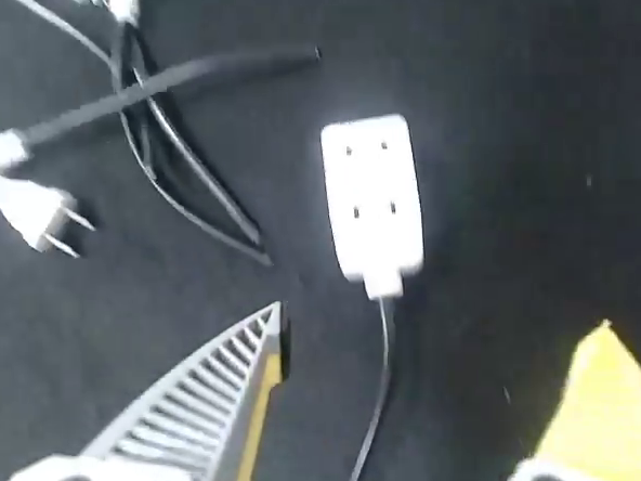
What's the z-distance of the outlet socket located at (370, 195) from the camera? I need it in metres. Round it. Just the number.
0.16
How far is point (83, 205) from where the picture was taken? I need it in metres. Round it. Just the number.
0.21
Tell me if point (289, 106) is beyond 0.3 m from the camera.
no
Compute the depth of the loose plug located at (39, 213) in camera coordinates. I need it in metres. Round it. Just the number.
0.20
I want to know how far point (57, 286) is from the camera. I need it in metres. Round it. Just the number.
0.20
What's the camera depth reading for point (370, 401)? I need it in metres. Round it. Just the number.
0.17
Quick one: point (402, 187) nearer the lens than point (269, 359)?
no
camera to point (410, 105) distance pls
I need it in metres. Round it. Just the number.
0.19
